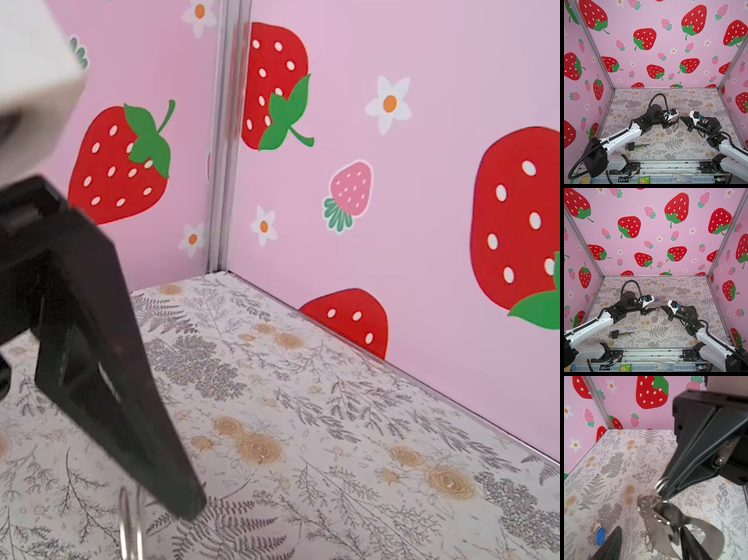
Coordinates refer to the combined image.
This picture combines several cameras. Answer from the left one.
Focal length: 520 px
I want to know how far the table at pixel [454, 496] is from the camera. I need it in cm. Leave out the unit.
51.3
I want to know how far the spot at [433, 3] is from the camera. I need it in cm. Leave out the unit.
63.7
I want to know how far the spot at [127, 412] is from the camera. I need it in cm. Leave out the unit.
13.8
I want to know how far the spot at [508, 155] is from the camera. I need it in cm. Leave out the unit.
61.2
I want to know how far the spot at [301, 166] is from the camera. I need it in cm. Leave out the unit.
79.9
